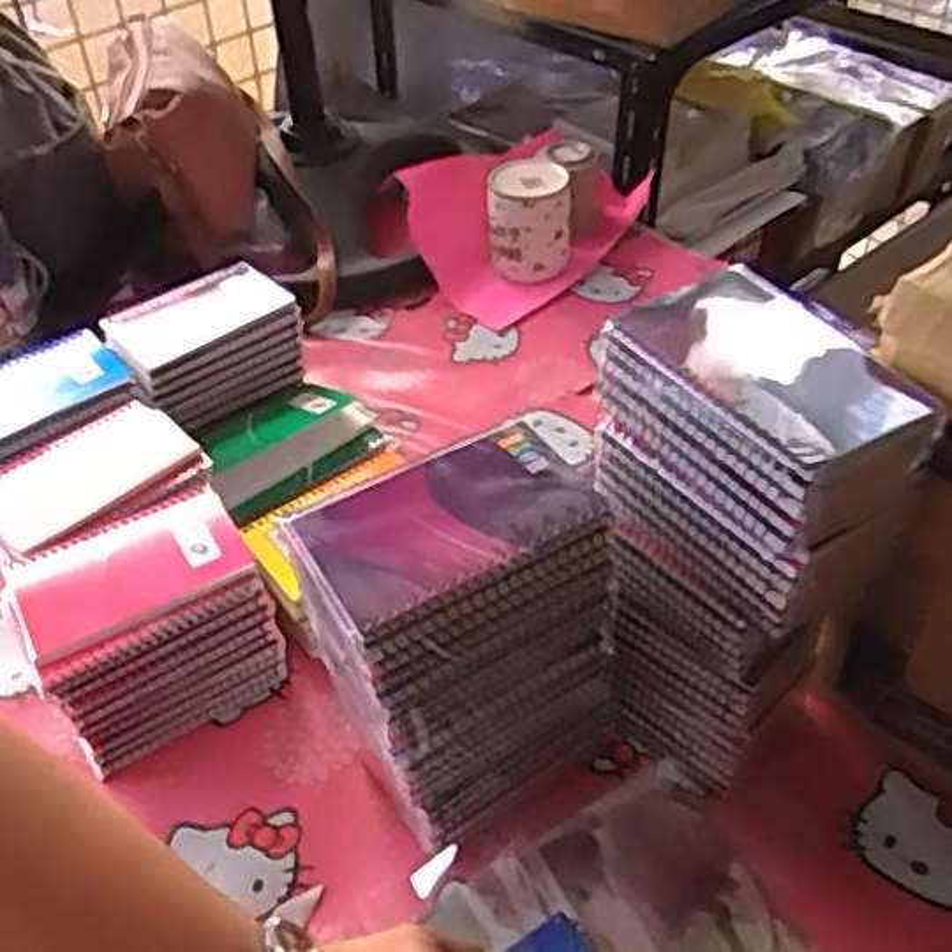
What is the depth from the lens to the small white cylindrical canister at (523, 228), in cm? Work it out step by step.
Edges: (528, 158), (528, 284)
True size across the line of sight ≈ 12.8 cm
Size in the image = 284 − 158 = 126 px
Focal length ≈ 1010 px
Distance from the camera = focal length × true size ÷ size in the image = 1010 × 12.8 ÷ 126 = 102.6 cm
